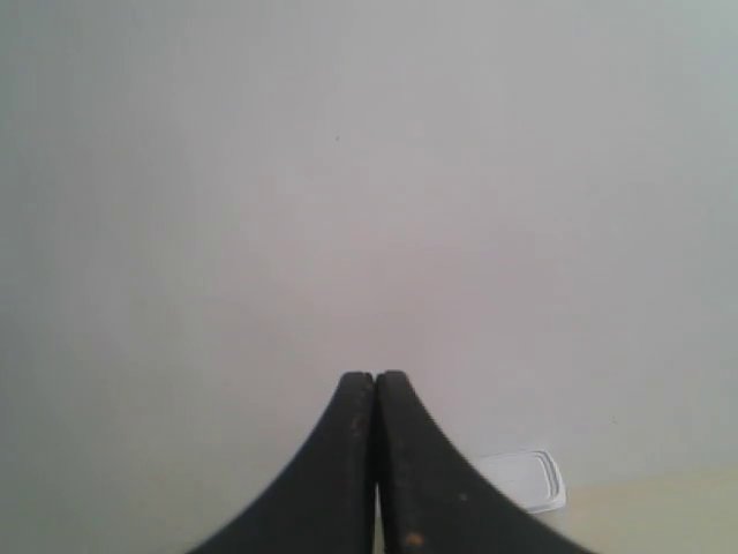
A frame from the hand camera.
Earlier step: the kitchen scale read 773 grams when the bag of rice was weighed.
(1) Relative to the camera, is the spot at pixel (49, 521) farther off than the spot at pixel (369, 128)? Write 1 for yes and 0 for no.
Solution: 1
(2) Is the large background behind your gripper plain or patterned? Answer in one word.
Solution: Plain
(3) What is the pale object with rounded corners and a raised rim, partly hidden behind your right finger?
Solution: It looks like a white plastic container or its lid.
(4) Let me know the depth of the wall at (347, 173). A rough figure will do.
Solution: Close to 68 centimetres.
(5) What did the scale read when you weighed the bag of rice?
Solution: The scale read 773 grams.
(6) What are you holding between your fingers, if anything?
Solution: I don't appear to be holding anything, as my fingers look closed together with nothing visible between them.
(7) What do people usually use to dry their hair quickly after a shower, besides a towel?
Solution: A hair dryer
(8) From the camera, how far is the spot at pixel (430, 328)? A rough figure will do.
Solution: That's 72 centimetres.
